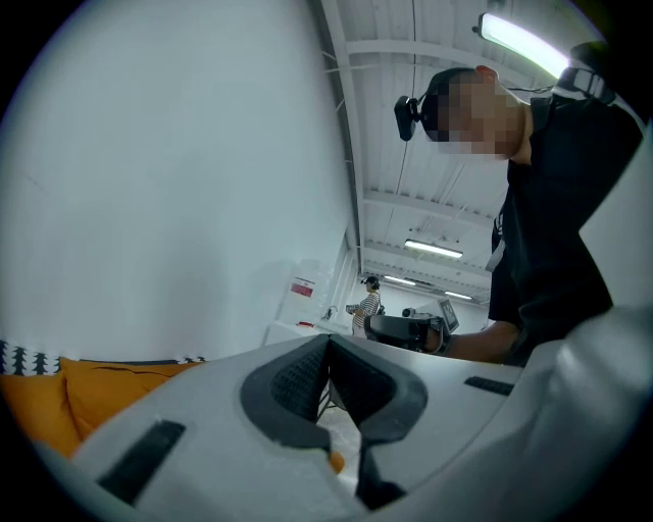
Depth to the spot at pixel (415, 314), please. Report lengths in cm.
27.8 cm
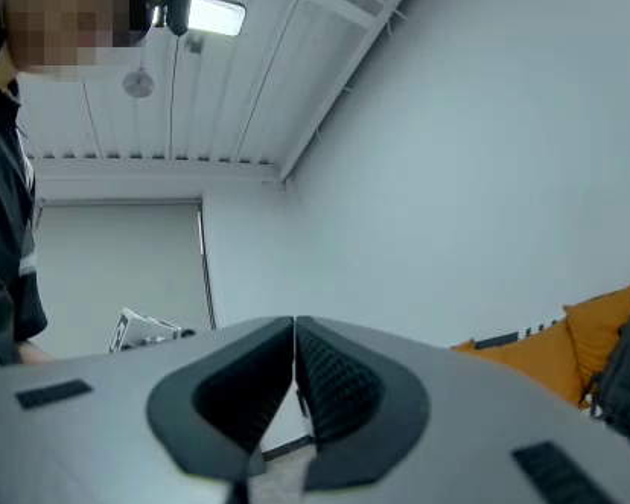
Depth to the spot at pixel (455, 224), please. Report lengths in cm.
121.2 cm
